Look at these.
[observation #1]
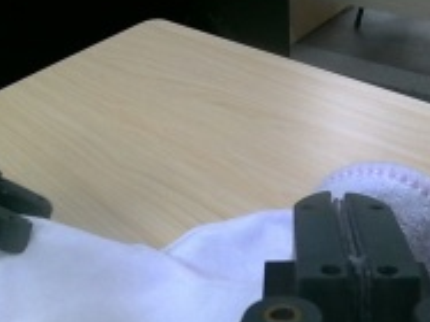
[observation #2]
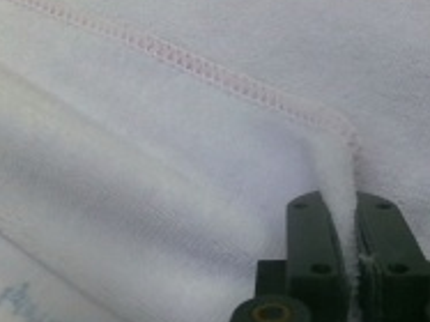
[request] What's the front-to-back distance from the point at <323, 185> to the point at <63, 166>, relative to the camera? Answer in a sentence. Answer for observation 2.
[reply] The gap is 2.3 cm.
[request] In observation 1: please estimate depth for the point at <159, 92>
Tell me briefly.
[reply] Roughly 58.0 cm.
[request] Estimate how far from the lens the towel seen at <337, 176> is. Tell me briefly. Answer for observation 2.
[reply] About 10.6 cm from the camera.
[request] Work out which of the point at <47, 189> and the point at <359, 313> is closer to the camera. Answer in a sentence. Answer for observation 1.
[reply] It's the point at <359, 313>.
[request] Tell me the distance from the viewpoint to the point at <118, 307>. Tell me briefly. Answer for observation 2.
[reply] Close to 10.9 cm.
